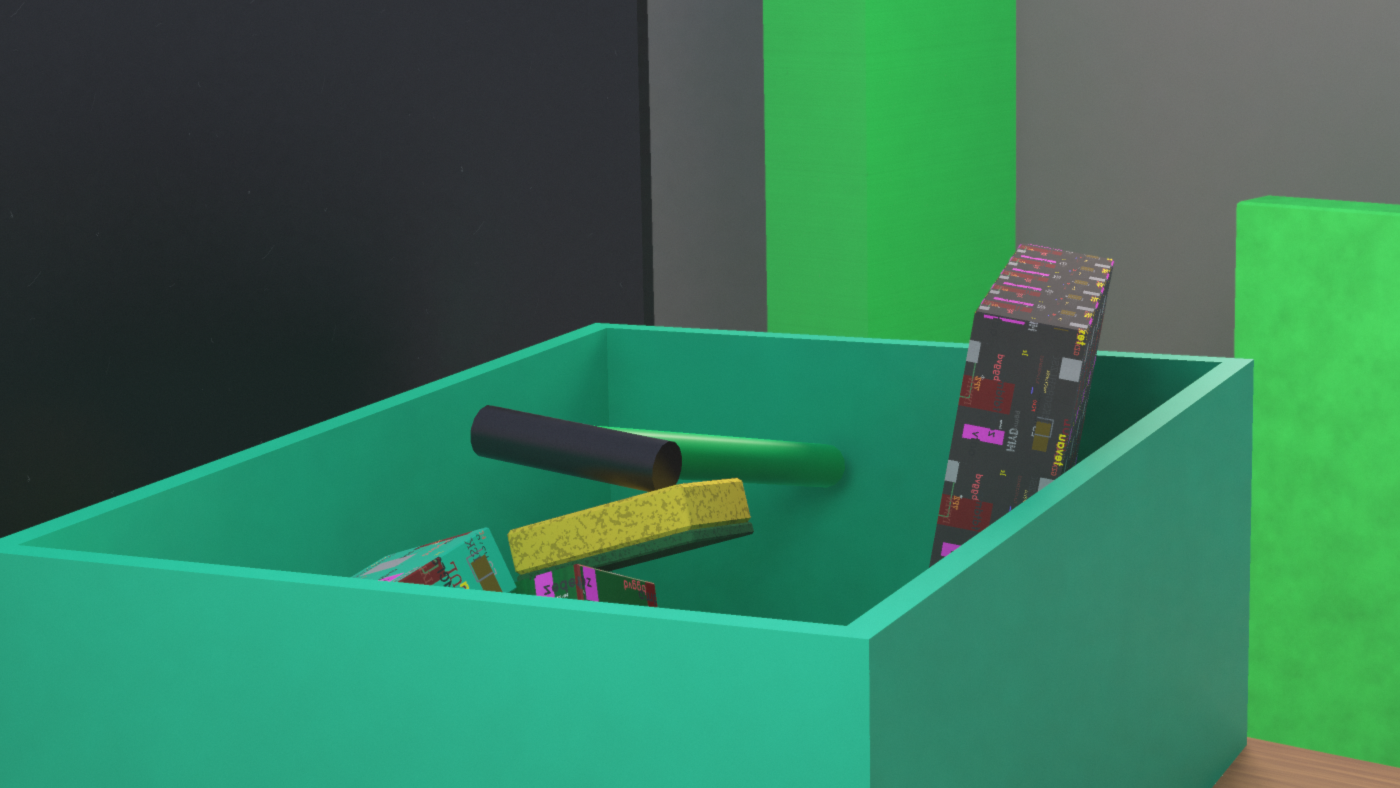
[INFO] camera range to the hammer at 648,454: 1.41 m
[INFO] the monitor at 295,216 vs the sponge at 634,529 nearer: the sponge
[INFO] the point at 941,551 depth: 1.35 m
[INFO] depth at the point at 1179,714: 1.48 m
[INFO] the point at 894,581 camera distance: 1.68 m
